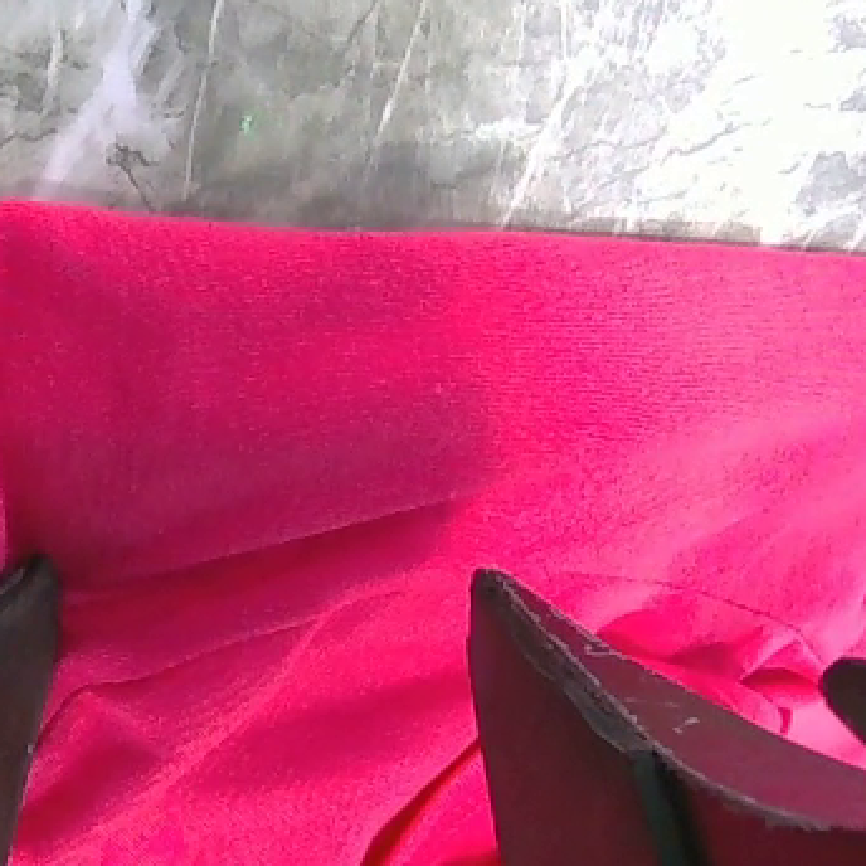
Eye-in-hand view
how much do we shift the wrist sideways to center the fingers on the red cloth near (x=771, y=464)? Right by 4.0 in
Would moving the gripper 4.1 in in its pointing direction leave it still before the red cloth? No
